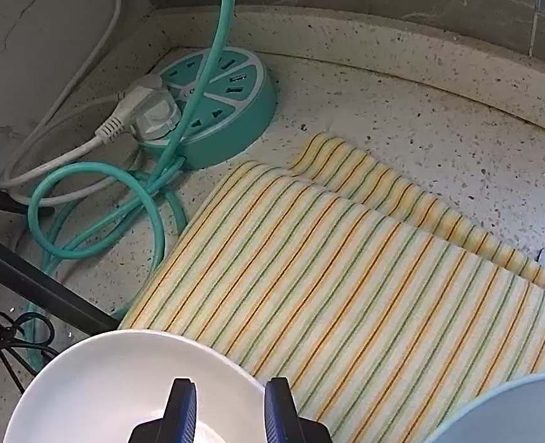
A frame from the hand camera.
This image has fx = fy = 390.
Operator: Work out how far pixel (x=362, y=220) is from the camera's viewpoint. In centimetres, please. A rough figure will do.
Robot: 20 cm
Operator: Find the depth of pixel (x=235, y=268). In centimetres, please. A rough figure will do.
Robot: 20 cm
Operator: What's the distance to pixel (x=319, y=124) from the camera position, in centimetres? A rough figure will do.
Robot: 28 cm
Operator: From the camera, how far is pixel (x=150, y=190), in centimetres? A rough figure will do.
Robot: 26 cm
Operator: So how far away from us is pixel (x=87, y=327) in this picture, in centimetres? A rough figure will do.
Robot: 20 cm
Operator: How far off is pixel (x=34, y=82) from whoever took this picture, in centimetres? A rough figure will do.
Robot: 29 cm
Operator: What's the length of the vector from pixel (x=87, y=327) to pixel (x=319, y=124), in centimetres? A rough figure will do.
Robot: 21 cm
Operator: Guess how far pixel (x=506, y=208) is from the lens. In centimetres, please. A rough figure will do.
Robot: 21 cm
